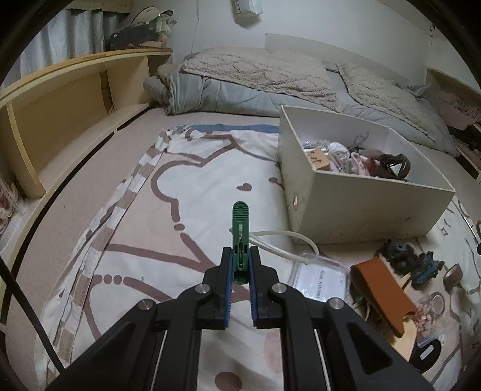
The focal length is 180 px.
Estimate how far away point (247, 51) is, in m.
0.689
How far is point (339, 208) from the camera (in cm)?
18.7
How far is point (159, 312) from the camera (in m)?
0.062
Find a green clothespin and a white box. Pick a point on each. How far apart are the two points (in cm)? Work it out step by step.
Green clothespin: pixel (239, 209), depth: about 11.8 cm
White box: pixel (329, 207), depth: about 18.6 cm
Offset across the image: about 10.0 cm
Depth offset = 18.6 - 11.8 = 6.8 cm
Distance = sqrt(offset across the image^2 + depth offset^2) = sqrt(10.0^2 + 6.8^2) = 12.1 cm
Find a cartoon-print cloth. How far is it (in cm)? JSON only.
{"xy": [164, 224], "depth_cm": 23.6}
